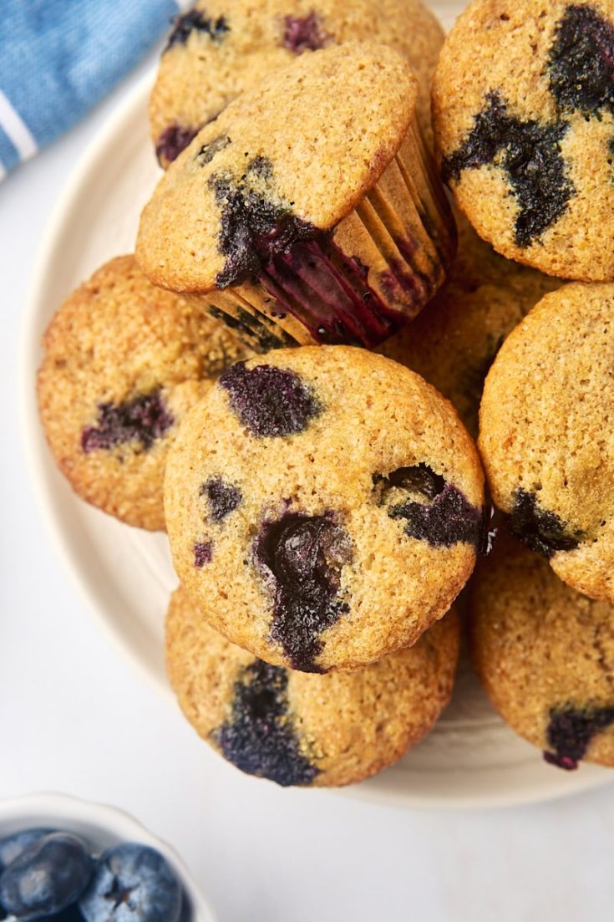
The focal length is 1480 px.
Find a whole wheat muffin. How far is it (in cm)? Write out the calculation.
Pixel: (322, 506)
Opposite edges: (305, 348), (341, 667)
Apparent span = √((341 - 305)² + (667 - 348)²) = 321 px
Physical span ≈ 7.0 cm
Depth = focal length × physical span / apparent span = 1480 × 7.0 / 321 = 32.3 cm
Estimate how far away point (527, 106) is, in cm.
32.6
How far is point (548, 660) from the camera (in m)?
0.380
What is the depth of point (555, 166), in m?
0.327
